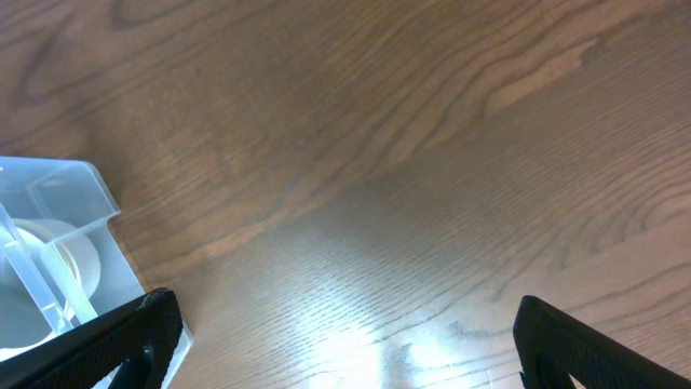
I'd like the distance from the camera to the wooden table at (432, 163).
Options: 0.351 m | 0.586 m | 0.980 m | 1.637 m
0.351 m
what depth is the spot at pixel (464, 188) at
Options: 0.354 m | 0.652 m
0.354 m
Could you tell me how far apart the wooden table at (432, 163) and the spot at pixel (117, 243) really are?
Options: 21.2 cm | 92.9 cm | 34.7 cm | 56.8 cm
34.7 cm
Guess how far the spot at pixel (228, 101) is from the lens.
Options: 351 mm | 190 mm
351 mm
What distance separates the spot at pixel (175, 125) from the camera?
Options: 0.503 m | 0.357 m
0.357 m
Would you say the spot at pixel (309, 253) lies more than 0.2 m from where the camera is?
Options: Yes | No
Yes
